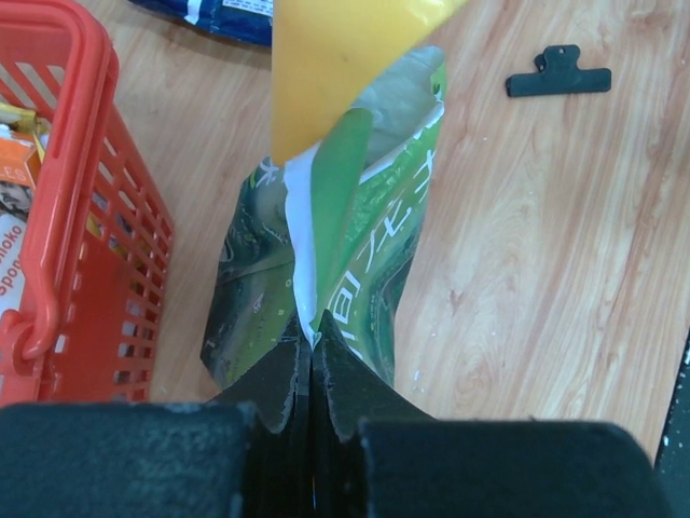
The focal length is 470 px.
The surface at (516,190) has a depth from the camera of 45.0 cm.
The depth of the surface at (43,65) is 21.7 cm.
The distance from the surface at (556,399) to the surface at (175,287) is 35.1 cm.
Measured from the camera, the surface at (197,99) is 44.9 cm away.
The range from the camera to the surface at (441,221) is 44.0 cm.
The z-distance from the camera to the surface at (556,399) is 41.4 cm.
